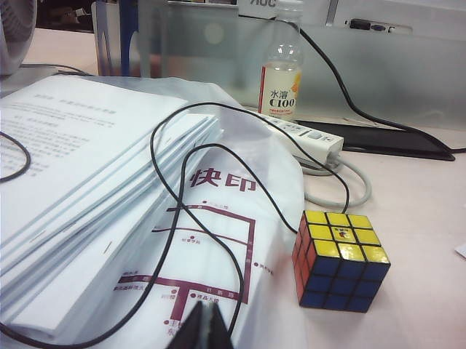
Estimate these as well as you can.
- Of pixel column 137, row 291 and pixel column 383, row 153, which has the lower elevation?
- pixel column 383, row 153
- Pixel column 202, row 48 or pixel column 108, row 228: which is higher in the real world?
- pixel column 202, row 48
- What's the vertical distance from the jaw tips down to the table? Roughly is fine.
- 146 millimetres
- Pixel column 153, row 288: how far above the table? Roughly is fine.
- 30 millimetres
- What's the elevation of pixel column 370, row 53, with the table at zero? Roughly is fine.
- 121 millimetres
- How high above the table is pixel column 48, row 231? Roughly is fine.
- 77 millimetres
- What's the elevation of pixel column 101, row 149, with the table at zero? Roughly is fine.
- 79 millimetres
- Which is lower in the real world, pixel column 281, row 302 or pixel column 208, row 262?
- pixel column 281, row 302
